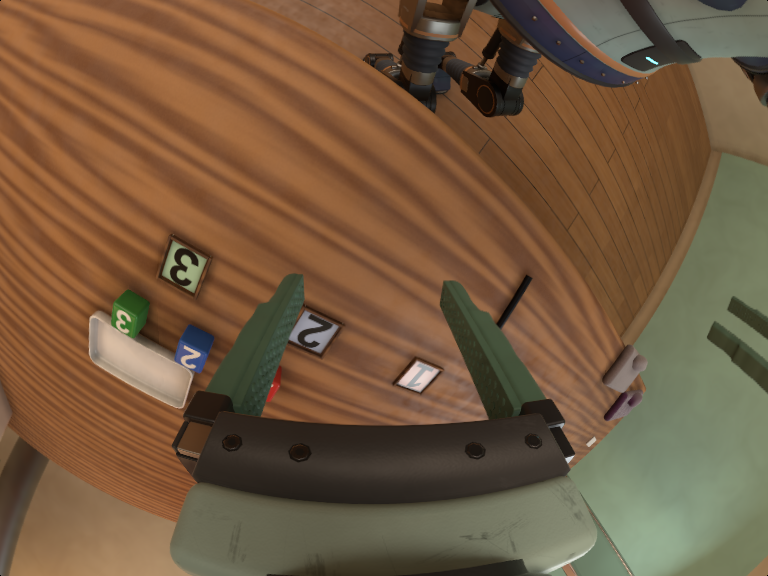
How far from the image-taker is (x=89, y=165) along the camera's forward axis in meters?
0.19

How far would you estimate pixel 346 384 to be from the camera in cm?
40.8

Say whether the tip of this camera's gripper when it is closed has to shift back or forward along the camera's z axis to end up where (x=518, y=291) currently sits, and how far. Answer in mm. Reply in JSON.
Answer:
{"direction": "forward", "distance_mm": 229}

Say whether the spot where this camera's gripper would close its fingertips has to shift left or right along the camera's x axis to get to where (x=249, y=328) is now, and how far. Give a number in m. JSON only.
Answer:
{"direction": "left", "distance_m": 0.047}

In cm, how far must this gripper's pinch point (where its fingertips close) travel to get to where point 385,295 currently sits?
18.9

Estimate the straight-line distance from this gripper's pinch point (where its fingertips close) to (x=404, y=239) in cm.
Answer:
17.5

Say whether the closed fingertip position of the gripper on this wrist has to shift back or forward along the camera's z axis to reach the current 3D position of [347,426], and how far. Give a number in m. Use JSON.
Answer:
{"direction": "back", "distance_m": 0.110}

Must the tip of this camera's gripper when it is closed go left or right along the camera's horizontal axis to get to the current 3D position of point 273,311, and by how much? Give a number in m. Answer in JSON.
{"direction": "left", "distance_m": 0.042}

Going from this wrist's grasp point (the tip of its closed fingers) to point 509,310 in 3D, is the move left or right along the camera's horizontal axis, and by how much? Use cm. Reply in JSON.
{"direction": "right", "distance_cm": 19.4}

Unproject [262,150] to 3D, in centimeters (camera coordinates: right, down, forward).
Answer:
(-12.3, -13.9, 25.2)

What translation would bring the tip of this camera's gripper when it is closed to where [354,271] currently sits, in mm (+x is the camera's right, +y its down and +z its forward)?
(-28, -20, 165)

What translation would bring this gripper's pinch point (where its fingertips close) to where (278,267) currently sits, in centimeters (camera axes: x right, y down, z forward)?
(-11.2, -2.4, 14.2)

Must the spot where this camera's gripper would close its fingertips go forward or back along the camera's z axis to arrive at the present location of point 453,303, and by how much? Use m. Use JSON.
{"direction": "back", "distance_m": 0.022}

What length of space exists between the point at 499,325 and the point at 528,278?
0.08 meters

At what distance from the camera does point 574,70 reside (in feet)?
0.81

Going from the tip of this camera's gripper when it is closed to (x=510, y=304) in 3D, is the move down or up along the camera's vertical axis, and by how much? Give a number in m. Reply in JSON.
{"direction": "down", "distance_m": 0.024}

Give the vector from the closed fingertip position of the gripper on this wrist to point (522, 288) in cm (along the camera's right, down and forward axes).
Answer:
(21.0, 0.0, 22.5)

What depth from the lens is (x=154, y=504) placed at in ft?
1.63
